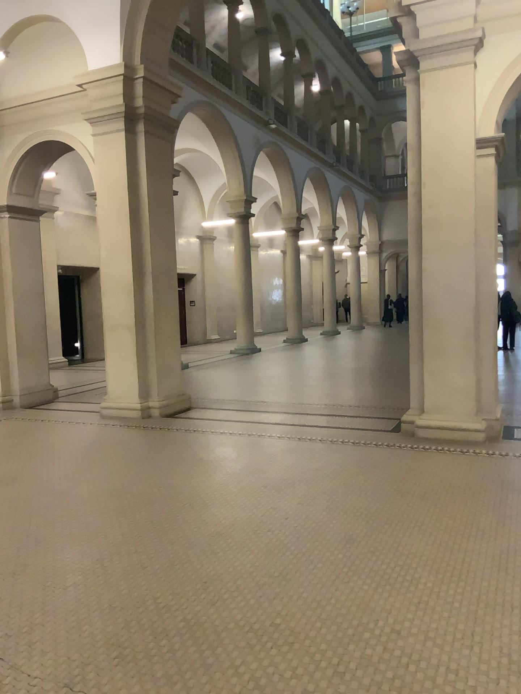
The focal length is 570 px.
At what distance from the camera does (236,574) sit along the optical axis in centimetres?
327

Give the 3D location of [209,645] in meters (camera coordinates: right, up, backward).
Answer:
(-0.23, -1.39, -2.62)

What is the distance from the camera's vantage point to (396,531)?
379cm

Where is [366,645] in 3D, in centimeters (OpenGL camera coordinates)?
(48, -137, -257)

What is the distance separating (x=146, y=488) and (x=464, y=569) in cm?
261

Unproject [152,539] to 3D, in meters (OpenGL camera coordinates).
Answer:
(-0.71, -1.32, -3.79)

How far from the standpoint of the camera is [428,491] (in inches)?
177

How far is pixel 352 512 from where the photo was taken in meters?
4.14

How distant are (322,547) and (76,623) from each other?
1507mm

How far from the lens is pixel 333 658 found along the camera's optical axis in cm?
249

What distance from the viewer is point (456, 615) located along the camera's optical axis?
9.14ft

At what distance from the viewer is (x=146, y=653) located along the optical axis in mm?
2576

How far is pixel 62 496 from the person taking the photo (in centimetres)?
464

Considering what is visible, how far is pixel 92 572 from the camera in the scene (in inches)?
132
